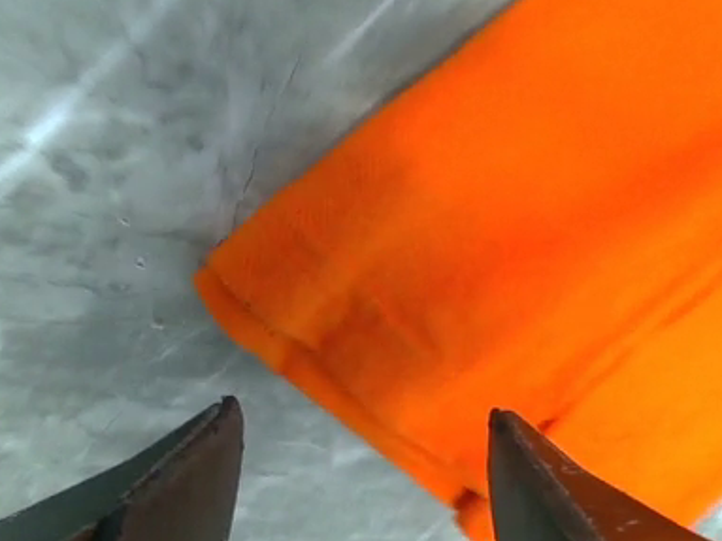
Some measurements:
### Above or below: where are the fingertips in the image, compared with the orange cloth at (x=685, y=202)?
below

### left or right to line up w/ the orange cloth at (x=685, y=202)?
right

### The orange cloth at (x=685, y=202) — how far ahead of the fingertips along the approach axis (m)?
0.068 meters

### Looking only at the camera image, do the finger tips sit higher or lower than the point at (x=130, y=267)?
lower

